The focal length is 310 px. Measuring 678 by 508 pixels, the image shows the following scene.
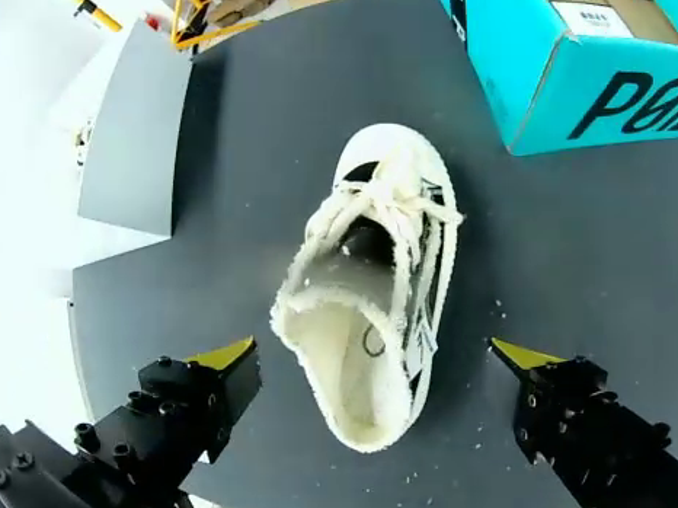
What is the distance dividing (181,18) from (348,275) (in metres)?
2.317

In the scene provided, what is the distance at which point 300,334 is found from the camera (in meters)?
0.186

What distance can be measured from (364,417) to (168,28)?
2.452m

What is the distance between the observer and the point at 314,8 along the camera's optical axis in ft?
1.062

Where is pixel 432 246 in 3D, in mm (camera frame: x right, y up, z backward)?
(62, 5, -199)

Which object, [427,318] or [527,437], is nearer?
[527,437]

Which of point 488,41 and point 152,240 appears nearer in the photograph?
point 488,41

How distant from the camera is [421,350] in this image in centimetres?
19.8

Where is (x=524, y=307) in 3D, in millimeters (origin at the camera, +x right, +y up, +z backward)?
(151, -47, -218)

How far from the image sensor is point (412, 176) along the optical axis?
0.187 m

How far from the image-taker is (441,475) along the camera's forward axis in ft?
0.728

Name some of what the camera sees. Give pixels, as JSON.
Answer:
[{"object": "shoe", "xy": [363, 331]}, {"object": "lettered teal shoebox", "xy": [636, 96]}]

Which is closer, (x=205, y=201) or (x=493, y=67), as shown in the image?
(x=493, y=67)

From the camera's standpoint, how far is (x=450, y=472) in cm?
22.0

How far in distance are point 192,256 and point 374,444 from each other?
0.276 meters

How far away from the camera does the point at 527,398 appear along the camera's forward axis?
7.1cm

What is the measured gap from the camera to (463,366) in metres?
0.230

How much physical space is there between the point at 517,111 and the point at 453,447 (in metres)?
0.285
